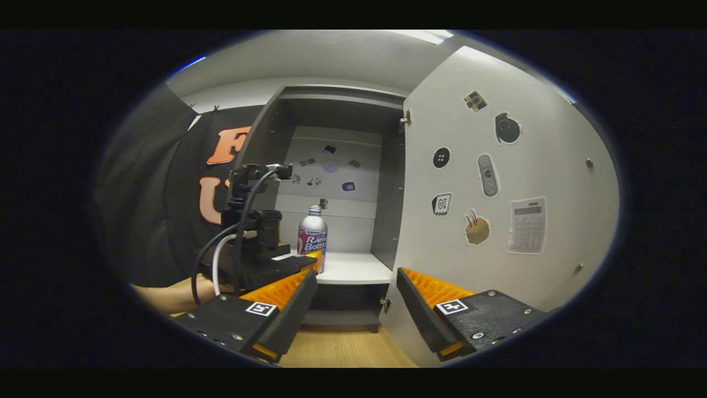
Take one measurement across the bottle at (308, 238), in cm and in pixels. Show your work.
Actual span ≈ 7.0 cm
Edge pixels: (298, 237), (326, 240)
Span in the image = √((326 − 298)² + (240 − 237)²) = 28 px
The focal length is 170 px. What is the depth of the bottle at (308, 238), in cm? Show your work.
Distance = focal length × actual span ÷ span in the image = 170 × 7.0 ÷ 28 = 42.5 cm
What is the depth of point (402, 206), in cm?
41.9
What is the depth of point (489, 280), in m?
0.125
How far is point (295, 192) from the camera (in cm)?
69.2
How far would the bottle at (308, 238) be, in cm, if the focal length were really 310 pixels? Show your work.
Distance = focal length × actual span ÷ span in the image = 310 × 7.0 ÷ 28 = 77.5 cm
